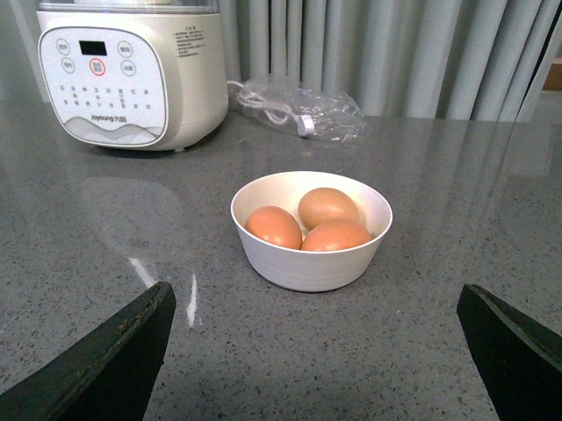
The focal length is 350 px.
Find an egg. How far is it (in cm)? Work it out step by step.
Pixel: (272, 224)
Edge pixels: (249, 216), (301, 234)
Size in pixels = sqrt((301 - 249)^2 + (234 - 216)^2) = 55 px
True size ≈ 4.1 cm
Depth = focal length * true size / size in pixels = 350 * 4.1 / 55 = 26.1 cm
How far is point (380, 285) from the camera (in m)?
0.26
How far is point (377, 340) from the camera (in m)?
0.21
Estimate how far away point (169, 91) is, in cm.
39.3
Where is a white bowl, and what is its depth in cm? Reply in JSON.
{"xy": [295, 269], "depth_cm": 22.7}
